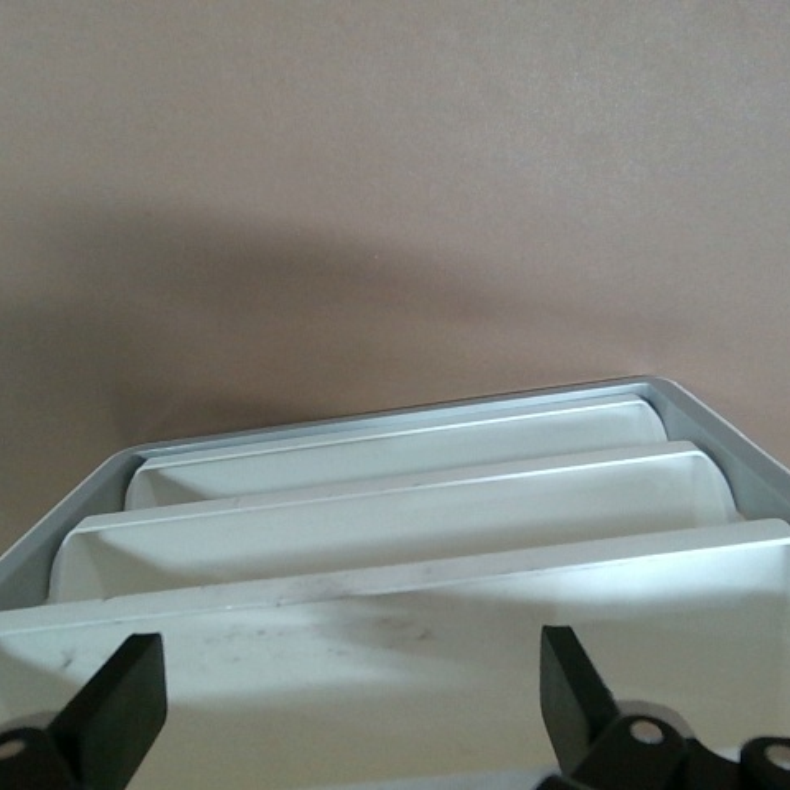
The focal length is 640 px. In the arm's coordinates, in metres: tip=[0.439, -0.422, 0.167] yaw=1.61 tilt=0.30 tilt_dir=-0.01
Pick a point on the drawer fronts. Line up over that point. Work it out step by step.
Drawer fronts: at (351, 682)
Where the gripper would land: (360, 609)
Offset right in the image ≈ -0.003 m
Offset up in the image ≈ -0.025 m
Image right, in the arm's axes = (cos(yaw), sin(yaw)) = (cos(1.61), sin(1.61)) = (-0.039, 0.999)
Image up, in the arm's axes = (-sin(yaw), cos(yaw)) = (-0.999, -0.039)
Move = offset right · image right + offset up · image up = -0.003 · (-0.039, 0.999) + (-0.025) · (-0.999, -0.039) = (0.025, -0.002) m
Target = tip + move = (0.439, -0.422) + (0.025, -0.002) = (0.464, -0.424) m
Distance to move = √(0.025² + (-0.002)²) = 0.025 m
Lined up already (within 0.02 m)? 0.025 ≥ 0.02, so no
